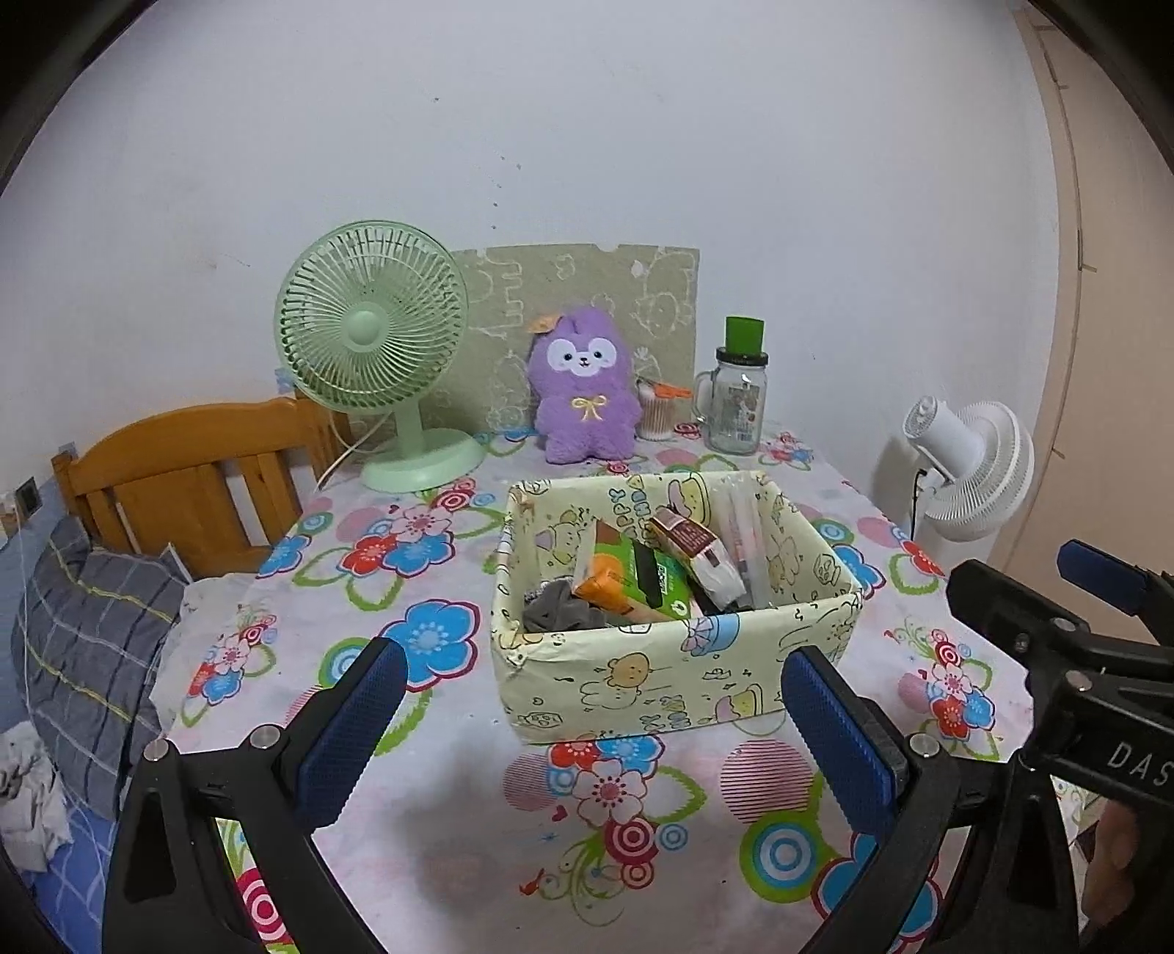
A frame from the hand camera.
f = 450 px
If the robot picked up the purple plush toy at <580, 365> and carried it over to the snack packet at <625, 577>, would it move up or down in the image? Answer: Down
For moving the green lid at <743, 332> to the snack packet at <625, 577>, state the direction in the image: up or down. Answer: Down
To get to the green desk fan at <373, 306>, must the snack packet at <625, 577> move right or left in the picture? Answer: Left
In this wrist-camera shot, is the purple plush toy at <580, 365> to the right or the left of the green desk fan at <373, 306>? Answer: Right
